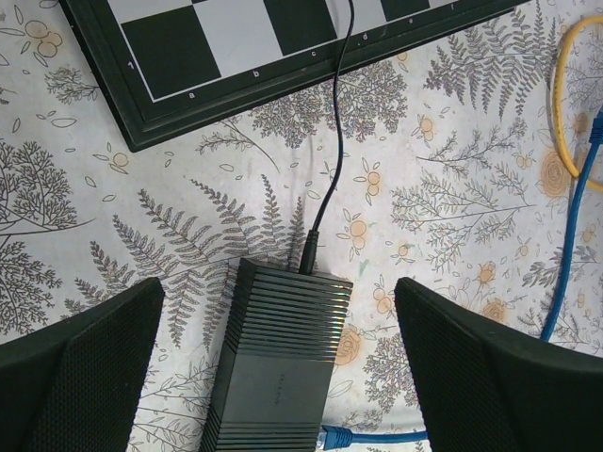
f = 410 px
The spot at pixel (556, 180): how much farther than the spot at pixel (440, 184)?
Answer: Roughly 5.9 cm.
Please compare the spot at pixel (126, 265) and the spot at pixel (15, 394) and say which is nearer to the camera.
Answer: It's the spot at pixel (15, 394).
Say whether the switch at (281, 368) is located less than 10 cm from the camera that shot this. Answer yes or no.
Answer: No
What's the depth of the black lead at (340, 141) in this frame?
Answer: That's 23.4 cm.
